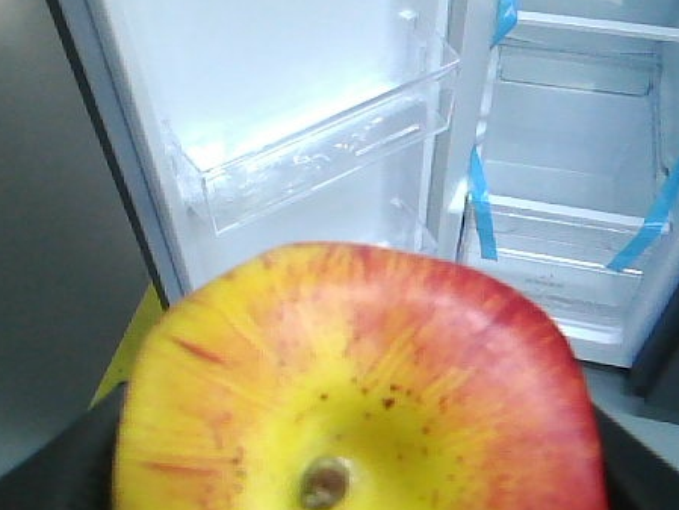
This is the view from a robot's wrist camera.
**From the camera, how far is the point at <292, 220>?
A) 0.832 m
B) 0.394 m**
A) 0.832 m

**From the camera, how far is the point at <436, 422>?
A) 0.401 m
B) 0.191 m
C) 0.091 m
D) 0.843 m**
C) 0.091 m

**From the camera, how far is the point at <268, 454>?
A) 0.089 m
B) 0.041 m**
A) 0.089 m

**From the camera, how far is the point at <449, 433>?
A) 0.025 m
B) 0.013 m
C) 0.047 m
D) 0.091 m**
D) 0.091 m

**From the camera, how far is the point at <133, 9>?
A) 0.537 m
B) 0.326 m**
A) 0.537 m

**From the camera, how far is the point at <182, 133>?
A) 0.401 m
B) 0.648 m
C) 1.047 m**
B) 0.648 m

